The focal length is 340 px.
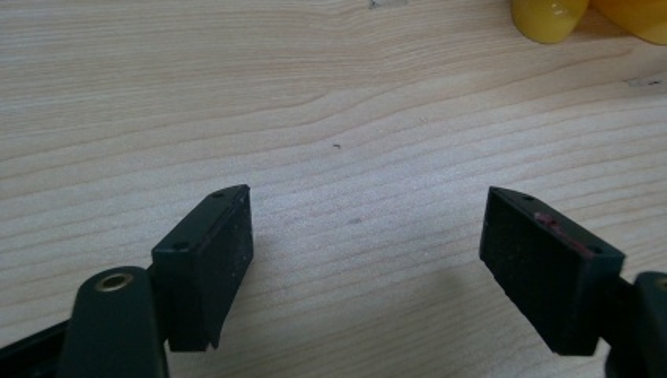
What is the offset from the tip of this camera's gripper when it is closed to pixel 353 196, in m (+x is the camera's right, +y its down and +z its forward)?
(-0.003, -0.005, 0.006)

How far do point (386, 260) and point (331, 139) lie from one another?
5.0 centimetres

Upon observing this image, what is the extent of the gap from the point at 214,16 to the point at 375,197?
113mm

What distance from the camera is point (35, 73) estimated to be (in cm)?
13.3

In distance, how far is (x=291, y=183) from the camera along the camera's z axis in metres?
0.120

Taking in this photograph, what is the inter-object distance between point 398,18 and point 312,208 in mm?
110

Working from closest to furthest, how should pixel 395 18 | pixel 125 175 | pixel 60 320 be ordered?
1. pixel 60 320
2. pixel 125 175
3. pixel 395 18

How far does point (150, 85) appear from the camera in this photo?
5.30 inches

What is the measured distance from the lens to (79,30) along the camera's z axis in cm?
14.5

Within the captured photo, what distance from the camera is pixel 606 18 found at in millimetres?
177

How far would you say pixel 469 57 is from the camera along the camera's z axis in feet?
0.515

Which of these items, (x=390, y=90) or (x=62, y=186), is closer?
(x=62, y=186)

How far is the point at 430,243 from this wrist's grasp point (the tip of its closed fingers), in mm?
25

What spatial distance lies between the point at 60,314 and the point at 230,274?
2.29 inches

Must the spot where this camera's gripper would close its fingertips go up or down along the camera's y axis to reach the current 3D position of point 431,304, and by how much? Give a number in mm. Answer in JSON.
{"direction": "down", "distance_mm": 28}

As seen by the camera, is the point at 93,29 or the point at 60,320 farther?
the point at 93,29

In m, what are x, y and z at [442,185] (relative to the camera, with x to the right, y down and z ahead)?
(0.040, -0.002, 0.125)

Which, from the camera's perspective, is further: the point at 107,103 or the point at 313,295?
the point at 107,103

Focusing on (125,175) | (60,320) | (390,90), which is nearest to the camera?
(60,320)

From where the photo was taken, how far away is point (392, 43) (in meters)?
0.157

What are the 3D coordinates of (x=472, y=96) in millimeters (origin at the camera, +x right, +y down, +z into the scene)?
(60, -40, 146)

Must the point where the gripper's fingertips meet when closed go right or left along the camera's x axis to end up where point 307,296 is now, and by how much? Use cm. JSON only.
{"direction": "left", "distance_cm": 1.8}

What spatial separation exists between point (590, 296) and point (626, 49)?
0.548 ft

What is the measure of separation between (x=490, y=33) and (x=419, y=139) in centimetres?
7.8

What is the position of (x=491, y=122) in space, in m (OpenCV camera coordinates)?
(0.065, -0.028, 0.140)

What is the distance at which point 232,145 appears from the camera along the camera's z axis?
125 mm

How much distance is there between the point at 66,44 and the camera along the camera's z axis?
141 millimetres
